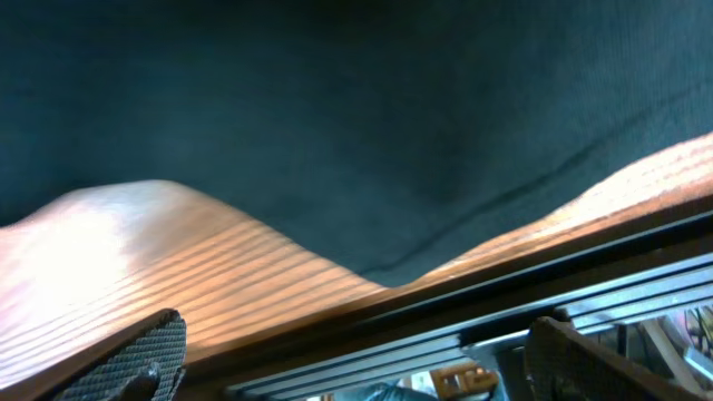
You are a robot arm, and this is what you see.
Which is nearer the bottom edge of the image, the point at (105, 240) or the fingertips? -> The fingertips
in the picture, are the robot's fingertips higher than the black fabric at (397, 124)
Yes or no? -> No
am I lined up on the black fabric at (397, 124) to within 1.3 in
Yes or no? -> No
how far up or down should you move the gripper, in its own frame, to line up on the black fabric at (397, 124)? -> 2.0 in up
